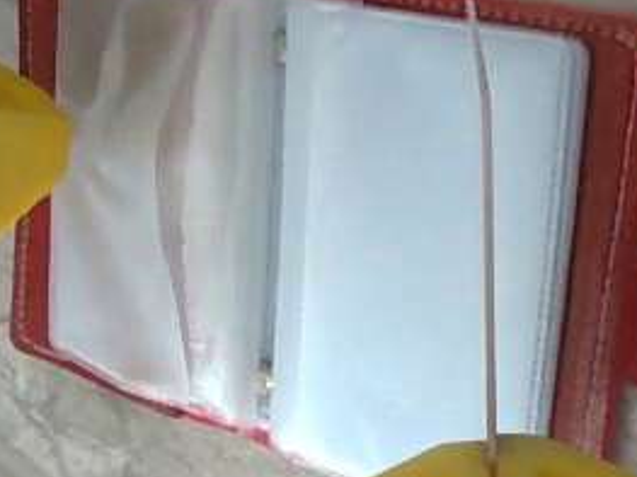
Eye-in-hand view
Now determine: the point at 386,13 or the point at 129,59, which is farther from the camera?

The point at 129,59

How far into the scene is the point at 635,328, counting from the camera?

156 millimeters

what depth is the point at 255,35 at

189 millimeters

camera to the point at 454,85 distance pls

164 millimeters

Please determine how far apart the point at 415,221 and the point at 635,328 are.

44 millimeters

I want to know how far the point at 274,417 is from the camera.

209 millimeters

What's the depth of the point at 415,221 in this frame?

174 millimeters

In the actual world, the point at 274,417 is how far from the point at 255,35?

80 millimeters

